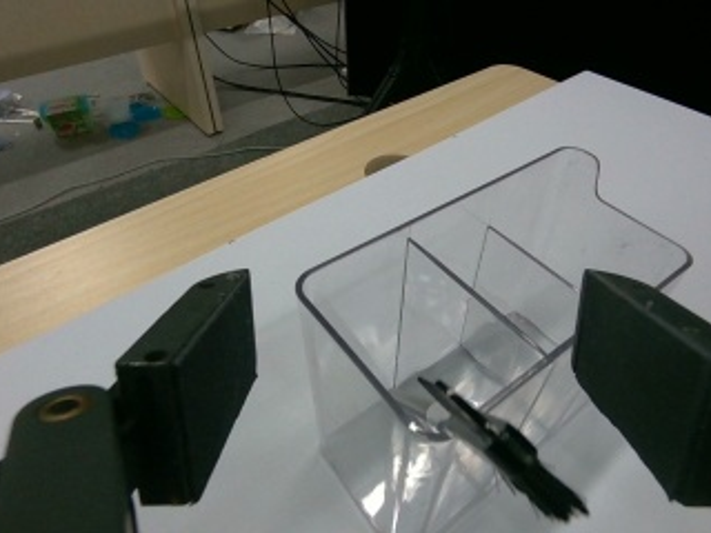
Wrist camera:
The z-distance from the camera to the spot at x=623, y=363 is 8 cm.
The image puts the spot at x=107, y=292 at a depth of 30 cm.
When the spot at x=638, y=101 and the spot at x=125, y=76 are compared by distance to the camera, the closer is the spot at x=638, y=101.
The depth of the spot at x=127, y=274 is 31 cm.
